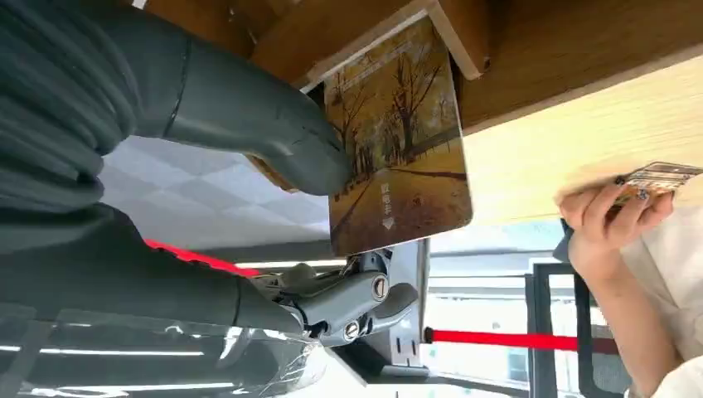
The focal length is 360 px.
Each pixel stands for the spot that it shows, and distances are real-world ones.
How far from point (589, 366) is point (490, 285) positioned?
9.059ft

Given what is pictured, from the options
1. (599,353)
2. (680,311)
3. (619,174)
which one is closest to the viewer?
(619,174)

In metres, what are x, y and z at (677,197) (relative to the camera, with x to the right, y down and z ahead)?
(0.365, -0.004, 0.398)

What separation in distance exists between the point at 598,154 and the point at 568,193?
0.091m

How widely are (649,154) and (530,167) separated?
0.101 m

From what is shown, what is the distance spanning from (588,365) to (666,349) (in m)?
0.278

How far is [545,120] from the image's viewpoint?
307mm

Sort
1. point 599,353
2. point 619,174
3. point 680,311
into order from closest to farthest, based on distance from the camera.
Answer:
point 619,174
point 680,311
point 599,353

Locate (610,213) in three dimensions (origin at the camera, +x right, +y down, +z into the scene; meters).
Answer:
(0.292, 0.013, 0.401)

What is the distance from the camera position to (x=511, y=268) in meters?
3.135

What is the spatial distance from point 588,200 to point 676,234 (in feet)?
1.167

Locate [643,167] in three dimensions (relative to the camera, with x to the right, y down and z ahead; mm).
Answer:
(291, -34, 354)

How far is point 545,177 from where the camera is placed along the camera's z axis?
1.299 ft

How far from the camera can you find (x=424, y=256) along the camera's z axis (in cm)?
160.3

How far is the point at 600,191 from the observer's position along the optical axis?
1.285ft

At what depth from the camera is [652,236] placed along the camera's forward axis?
63.3 centimetres

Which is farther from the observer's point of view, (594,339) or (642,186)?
(594,339)

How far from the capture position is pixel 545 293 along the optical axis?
120.47 inches

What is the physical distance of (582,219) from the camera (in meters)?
0.405

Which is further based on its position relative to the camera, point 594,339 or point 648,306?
point 594,339

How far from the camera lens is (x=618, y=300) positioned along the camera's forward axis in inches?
24.10

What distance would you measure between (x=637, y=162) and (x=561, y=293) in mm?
3311

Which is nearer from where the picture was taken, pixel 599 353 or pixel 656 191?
pixel 656 191
